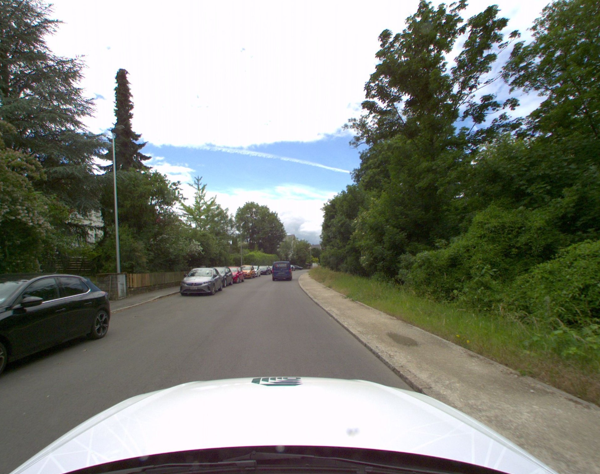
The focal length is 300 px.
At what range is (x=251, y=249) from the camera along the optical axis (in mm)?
65457

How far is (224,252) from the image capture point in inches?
1365

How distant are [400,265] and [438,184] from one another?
408cm

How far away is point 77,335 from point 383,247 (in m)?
13.9

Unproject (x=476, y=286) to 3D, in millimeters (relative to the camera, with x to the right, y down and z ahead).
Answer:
(5019, 1449, 9087)

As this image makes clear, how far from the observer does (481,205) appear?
51.4 ft

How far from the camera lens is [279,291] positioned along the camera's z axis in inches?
676

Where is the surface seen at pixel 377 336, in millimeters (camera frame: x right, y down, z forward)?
(1523, 1990, 6091)

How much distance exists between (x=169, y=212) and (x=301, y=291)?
1054cm

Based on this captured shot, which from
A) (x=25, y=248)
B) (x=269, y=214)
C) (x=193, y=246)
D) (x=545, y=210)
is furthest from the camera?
(x=269, y=214)

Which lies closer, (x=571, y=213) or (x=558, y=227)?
(x=571, y=213)

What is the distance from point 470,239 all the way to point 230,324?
8.88m

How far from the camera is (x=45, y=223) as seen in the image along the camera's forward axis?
25.9 ft

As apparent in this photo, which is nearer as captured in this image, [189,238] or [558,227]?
[558,227]

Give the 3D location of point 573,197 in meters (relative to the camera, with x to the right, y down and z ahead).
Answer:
(8.40, -1.15, 10.33)

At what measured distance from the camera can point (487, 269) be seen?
34.6 ft

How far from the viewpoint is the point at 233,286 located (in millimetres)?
21866

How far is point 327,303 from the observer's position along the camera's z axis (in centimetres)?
1115

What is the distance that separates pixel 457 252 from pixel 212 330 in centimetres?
890

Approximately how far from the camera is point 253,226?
74731mm

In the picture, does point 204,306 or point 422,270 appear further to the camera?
point 422,270

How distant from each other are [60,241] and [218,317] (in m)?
5.68

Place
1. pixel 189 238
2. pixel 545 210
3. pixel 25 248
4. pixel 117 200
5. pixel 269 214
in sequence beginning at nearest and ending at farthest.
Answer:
pixel 25 248 → pixel 545 210 → pixel 117 200 → pixel 189 238 → pixel 269 214
